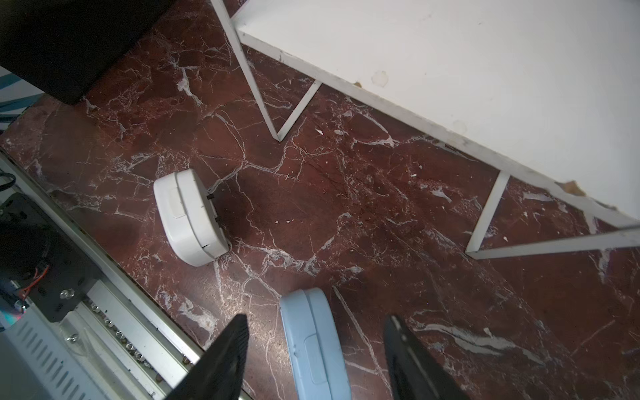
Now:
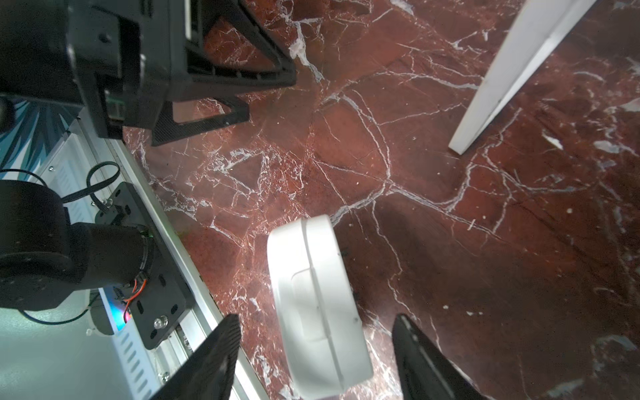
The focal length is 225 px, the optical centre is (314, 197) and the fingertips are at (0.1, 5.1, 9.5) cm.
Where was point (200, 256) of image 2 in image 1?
[105, 238]
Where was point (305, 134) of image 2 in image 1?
[190, 138]
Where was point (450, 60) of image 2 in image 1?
[274, 93]
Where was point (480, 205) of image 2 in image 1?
[290, 166]
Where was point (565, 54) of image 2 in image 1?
[322, 91]
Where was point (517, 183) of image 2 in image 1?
[306, 153]
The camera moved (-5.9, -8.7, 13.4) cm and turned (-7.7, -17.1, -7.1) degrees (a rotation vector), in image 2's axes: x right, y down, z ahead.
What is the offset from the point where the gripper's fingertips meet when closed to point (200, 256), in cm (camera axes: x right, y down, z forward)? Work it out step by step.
Match in image 1: (105, 238)
Lens distortion: small
Without the rotation = (105, 238) rotated by (7.7, 17.1, 7.1) degrees = (205, 185)
Parallax in y = 185 - 256 = -71 px
Pixels from centre = 185 - 197 = -12 px
Depth = (focal length * move down - pixels from centre * move ahead) / parallax = (225 * (-8.7) - (-12) * 13.4) / (-71) = (-1957.5 - (-160.8)) / (-71) = -1796.7 / (-71) = 25.3 cm
Right of the camera ~ -12.8 cm
Down from the camera ~ 6.3 cm
Offset = (right, down, depth) - fingertips = (-12.8, 6.3, 25.3) - (0.1, 5.1, 9.5) = (-12.9, 1.2, 15.8) cm
Is that point where the fingertips would close? no
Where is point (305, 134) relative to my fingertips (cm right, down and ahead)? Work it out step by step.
Match in image 1: (190, 138)
Lens distortion: small
Without the rotation = (190, 138) rotated by (7.7, 17.1, 7.1) degrees = (273, 102)
Parallax in x = 273 - 305 = -32 px
Pixels from centre = 273 - 314 = -41 px
Depth = (focal length * move right - pixels from centre * move ahead) / parallax = (225 * (-5.9) - (-41) * 13.4) / (-32) = (-1327.5 - (-549.4)) / (-32) = -778.1 / (-32) = 24.3 cm
Right of the camera ~ -1.0 cm
Down from the camera ~ -6.4 cm
Offset = (right, down, depth) - fingertips = (-1.0, -6.4, 24.3) - (0.1, 5.1, 9.5) = (-1.1, -11.5, 14.8) cm
Is that point where the fingertips would close? no
